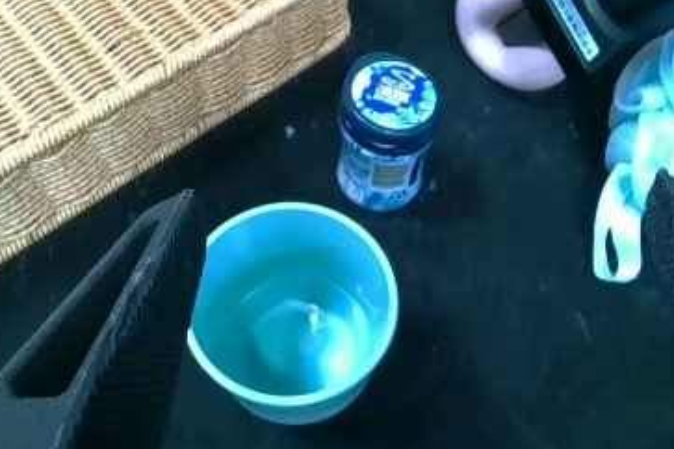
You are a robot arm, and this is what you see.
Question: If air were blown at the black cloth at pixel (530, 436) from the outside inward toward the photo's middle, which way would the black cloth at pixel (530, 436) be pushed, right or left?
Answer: left

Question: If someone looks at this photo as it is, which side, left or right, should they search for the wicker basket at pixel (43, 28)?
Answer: left

